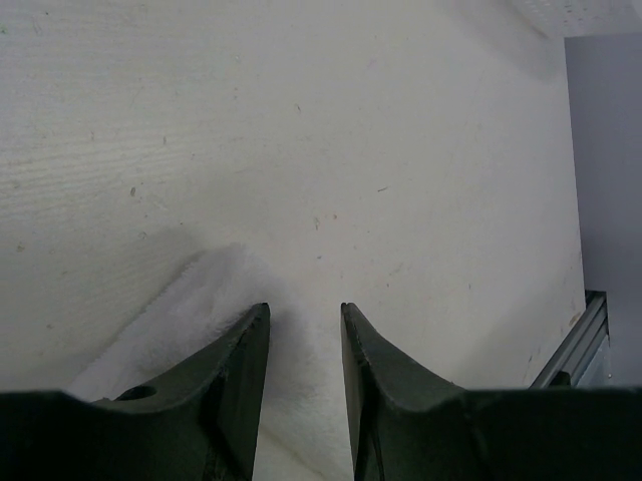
In gripper-forward terms, how far away is the white perforated plastic basket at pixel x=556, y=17 from the tips in metres? Leave out the unit.
0.344
How far forward of the tool tip is the plain white terry-cloth towel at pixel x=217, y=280, along the tool axis in metres? Leave out the unit.
0.032
For the white perforated plastic basket, what's the left/right correction for the gripper in metres?
right: 0.239
Should the jaws be shifted right to match up with the plain white terry-cloth towel?
No.
